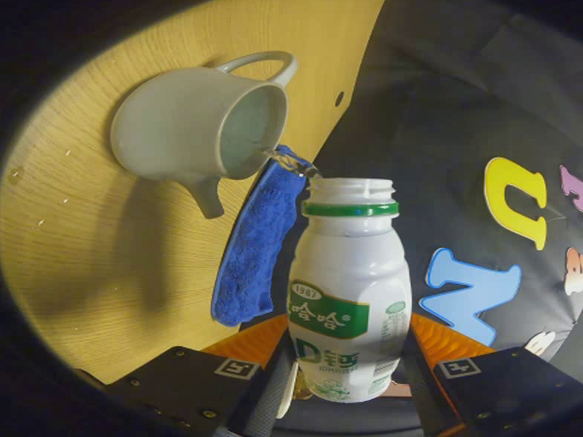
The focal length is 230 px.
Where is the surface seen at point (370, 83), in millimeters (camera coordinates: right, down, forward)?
(208, -483, 532)

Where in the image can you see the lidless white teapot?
(182, 130)

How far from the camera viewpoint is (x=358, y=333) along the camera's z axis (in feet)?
0.261

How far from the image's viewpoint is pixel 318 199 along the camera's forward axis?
8.7cm

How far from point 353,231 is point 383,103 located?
657mm

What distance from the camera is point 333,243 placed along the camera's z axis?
0.083 metres

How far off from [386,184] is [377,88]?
661 millimetres

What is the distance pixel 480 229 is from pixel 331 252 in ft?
1.905

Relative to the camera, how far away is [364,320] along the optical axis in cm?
7.8

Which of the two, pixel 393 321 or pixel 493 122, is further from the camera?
pixel 493 122

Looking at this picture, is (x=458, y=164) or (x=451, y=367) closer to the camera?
(x=451, y=367)

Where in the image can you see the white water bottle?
(348, 290)

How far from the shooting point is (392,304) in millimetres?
79

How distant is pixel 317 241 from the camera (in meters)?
0.087

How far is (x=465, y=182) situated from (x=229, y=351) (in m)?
0.636

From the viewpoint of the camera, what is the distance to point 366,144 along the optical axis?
1.773ft

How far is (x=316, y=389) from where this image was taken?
0.317 feet

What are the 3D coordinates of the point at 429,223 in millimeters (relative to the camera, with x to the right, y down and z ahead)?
(324, 8, 464)

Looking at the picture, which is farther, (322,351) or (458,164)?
(458,164)
